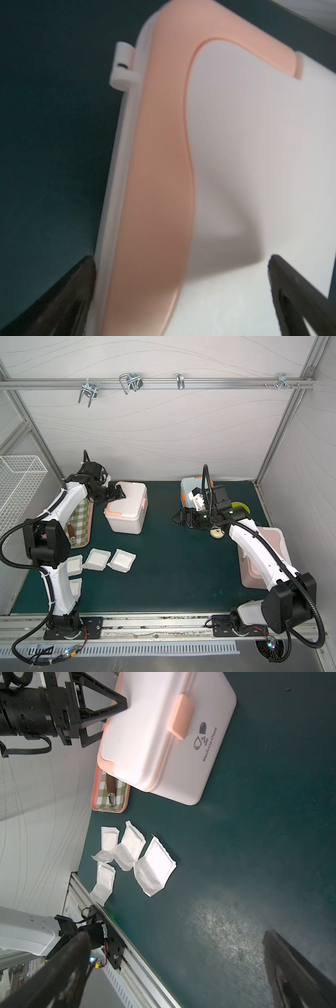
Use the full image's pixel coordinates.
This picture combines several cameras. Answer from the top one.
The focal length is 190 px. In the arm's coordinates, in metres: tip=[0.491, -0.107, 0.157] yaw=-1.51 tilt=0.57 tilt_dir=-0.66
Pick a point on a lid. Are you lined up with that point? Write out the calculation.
Lid: at (251, 146)
Spot straight below the gripper: (182, 269)
Error right in the image ≈ 0.034 m
Error up in the image ≈ 0.058 m
Image right, in the arm's axes = (cos(yaw), sin(yaw)) = (cos(-1.51), sin(-1.51)) = (0.061, -0.998)
Image up, in the arm's axes = (-sin(yaw), cos(yaw)) = (0.998, 0.061)
Move = error right × image right + error up × image up = 0.034 × (0.061, -0.998) + 0.058 × (0.998, 0.061) = (0.060, -0.030) m
New position = tip + move = (0.491, -0.107) + (0.060, -0.030) = (0.551, -0.137) m
Length of the move = √(0.060² + (-0.030)²) = 0.067 m
Lined up (within 0.02 m)? 0.067 ≥ 0.02, so no
